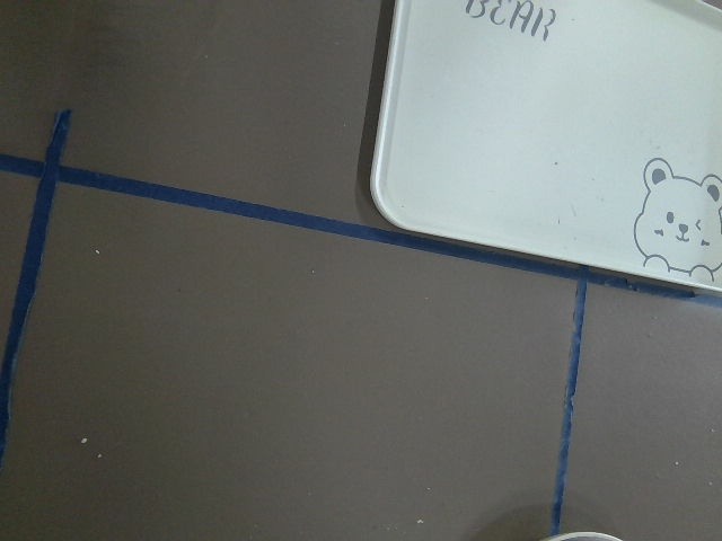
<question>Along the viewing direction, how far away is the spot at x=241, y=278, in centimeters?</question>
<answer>Close to 34.8 cm.</answer>
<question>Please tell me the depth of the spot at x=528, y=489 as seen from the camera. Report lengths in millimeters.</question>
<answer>About 416 mm from the camera.</answer>
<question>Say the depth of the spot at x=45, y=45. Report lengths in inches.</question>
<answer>About 12.4 in.</answer>
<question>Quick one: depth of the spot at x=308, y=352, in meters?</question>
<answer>The camera is 0.362 m from the spot at x=308, y=352.</answer>
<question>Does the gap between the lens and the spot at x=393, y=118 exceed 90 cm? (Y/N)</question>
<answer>N.</answer>
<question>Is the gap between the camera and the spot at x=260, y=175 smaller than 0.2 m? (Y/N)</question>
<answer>N.</answer>
